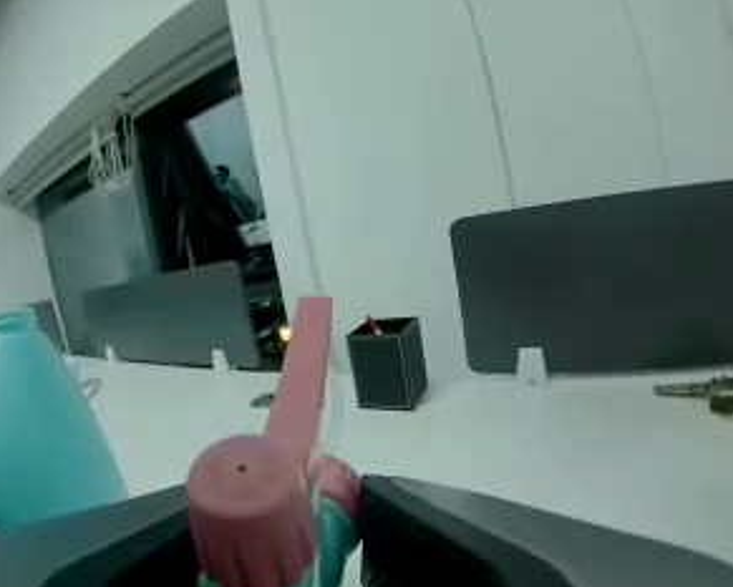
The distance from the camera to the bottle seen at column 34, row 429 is 0.118 meters.
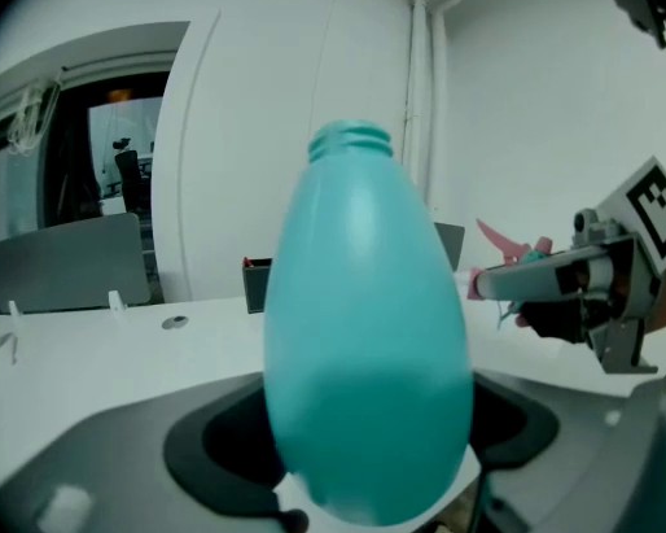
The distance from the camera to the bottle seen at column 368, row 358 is 0.053 meters.
